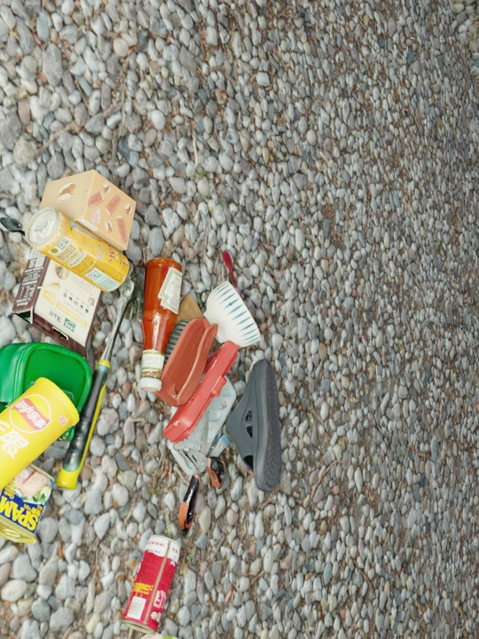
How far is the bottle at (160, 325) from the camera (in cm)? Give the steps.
Opposite edges: (163, 257), (157, 392)
True size parallel to the image plane ≈ 20.6 cm
Size in the image = √((163 − 157)² + (392 − 257)²) = 135 px
Focal length ≈ 810 px
Distance from the camera = focal length × true size / size in the image = 810 × 20.6 / 135 = 123.6 cm
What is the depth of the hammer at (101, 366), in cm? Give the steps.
Opposite edges: (139, 267), (63, 489)
True size parallel to the image plane ≈ 33.1 cm
Size in the image = √((139 − 63)² + (489 − 267)²) = 235 px
Distance from the camera = focal length × true size / size in the image = 810 × 33.1 / 235 = 114.1 cm
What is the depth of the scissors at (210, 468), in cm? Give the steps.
Opposite edges: (207, 418), (184, 533)
True size parallel to the image plane ≈ 18.6 cm
Size in the image = √((207 − 184)² + (533 − 418)²) = 117 px
Distance from the camera = focal length × true size / size in the image = 810 × 18.6 / 117 = 128.8 cm
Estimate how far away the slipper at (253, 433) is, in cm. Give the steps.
Opposite edges: (257, 361), (265, 492)
True size parallel to the image plane ≈ 23.1 cm
Size in the image = √((265 − 257)² + (492 − 361)²) = 131 px
Distance from the camera = focal length × true size / size in the image = 810 × 23.1 / 131 = 142.8 cm
